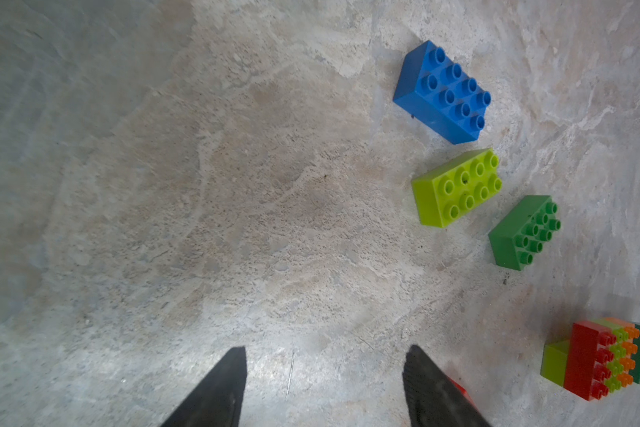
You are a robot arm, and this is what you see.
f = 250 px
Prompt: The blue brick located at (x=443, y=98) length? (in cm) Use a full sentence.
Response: Tip to tip, the blue brick located at (x=443, y=98) measures about 6.6 centimetres.

